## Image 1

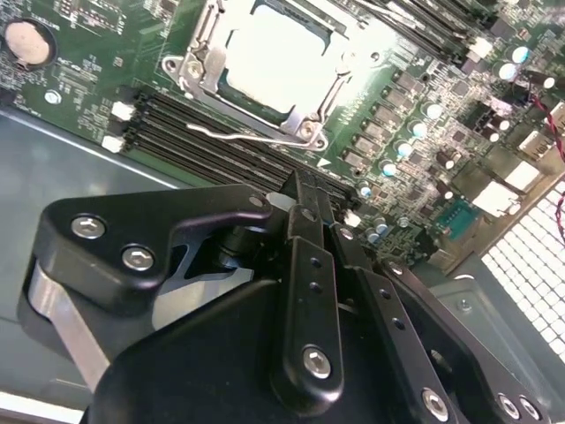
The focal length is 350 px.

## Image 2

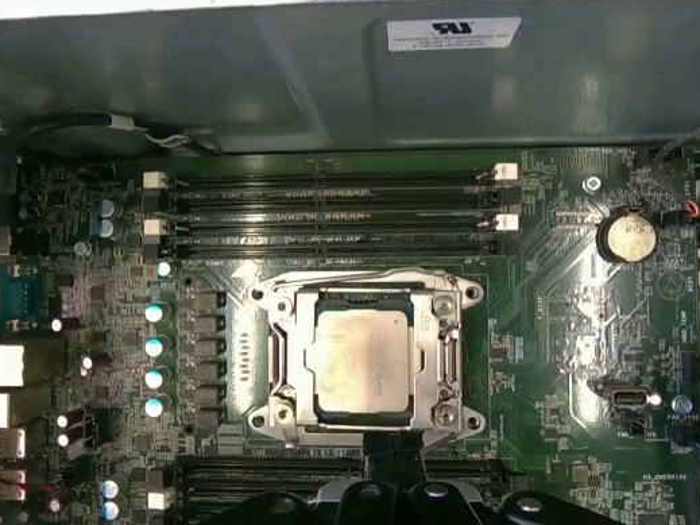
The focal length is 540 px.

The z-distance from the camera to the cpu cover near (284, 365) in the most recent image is 9.2 inches.
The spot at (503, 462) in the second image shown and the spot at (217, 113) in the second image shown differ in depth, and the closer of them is the spot at (217, 113) in the second image shown.
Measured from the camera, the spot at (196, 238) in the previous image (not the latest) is 3.6 inches away.
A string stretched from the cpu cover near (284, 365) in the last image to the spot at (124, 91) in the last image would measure 4.9 inches.
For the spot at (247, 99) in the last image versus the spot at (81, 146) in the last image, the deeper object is the spot at (81, 146) in the last image.
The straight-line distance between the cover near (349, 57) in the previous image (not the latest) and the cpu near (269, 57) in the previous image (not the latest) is 1.6 inches.
